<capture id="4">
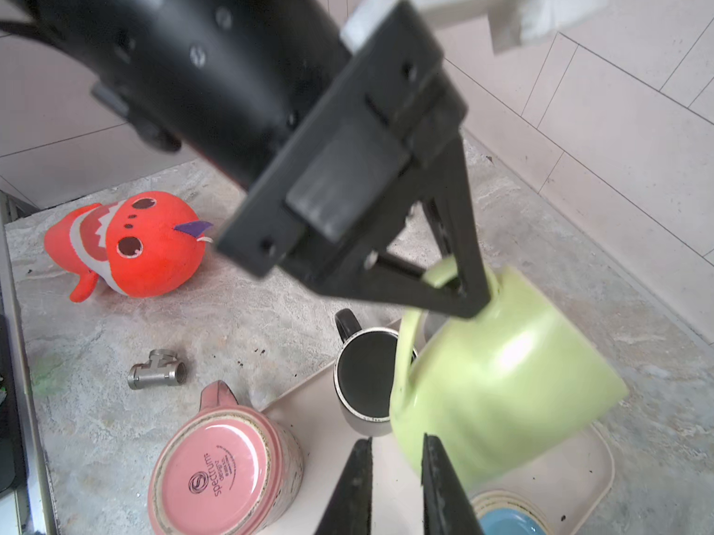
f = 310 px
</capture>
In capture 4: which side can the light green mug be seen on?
Right
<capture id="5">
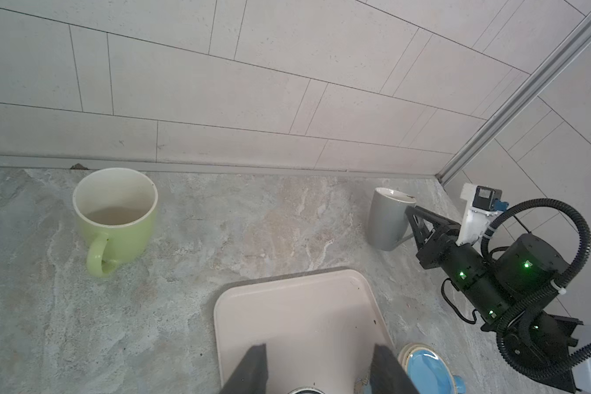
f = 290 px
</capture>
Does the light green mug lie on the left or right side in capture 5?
Left
